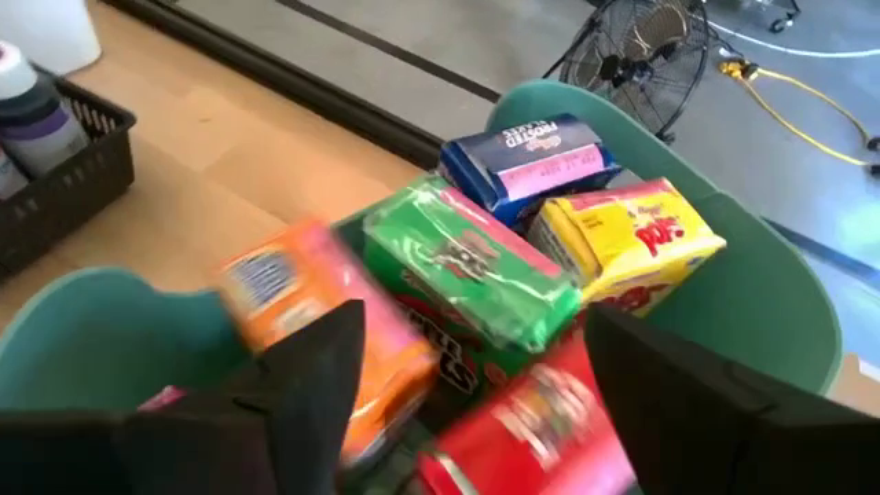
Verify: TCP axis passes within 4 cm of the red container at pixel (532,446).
no
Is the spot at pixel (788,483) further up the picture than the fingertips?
no
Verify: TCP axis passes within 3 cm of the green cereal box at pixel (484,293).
yes
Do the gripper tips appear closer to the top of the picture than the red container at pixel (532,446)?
yes
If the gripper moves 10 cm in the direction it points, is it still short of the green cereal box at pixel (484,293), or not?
no
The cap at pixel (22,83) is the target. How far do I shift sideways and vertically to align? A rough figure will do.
left 21 cm, up 5 cm
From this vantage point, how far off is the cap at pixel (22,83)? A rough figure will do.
~22 cm
